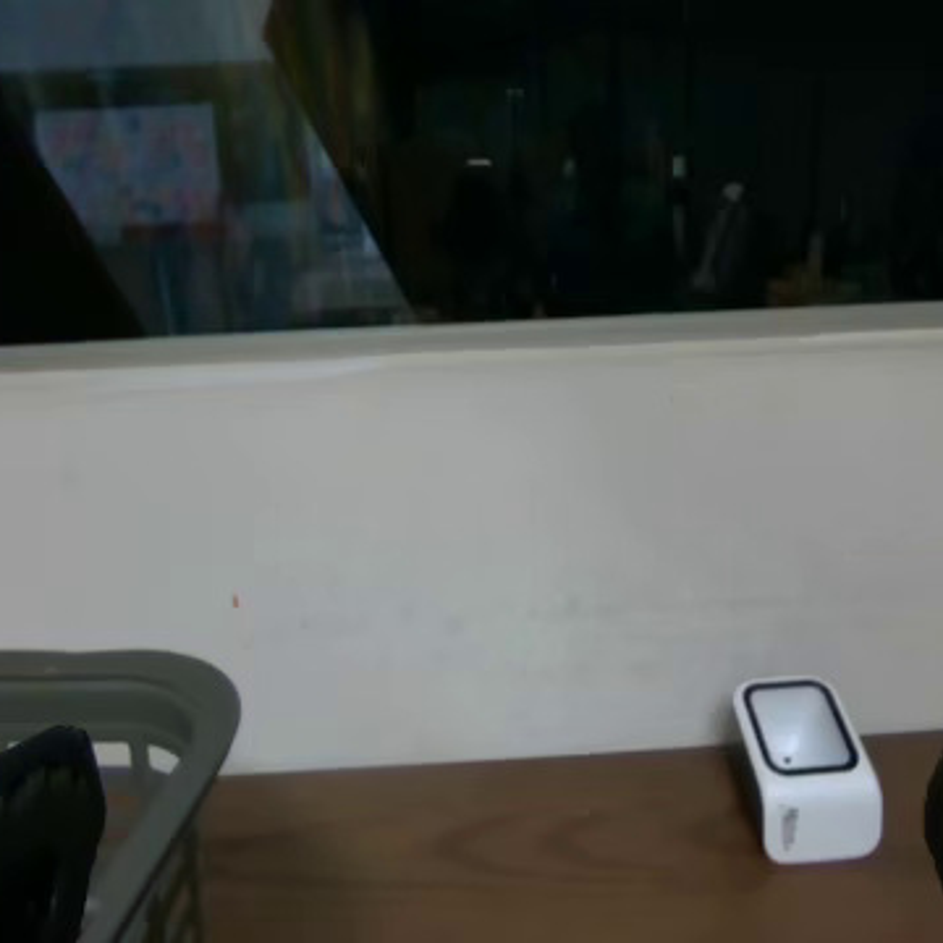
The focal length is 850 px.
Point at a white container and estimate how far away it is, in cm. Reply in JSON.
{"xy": [810, 768], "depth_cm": 63.3}
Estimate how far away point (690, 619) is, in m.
0.722
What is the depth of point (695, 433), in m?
0.671
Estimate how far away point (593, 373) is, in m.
0.652
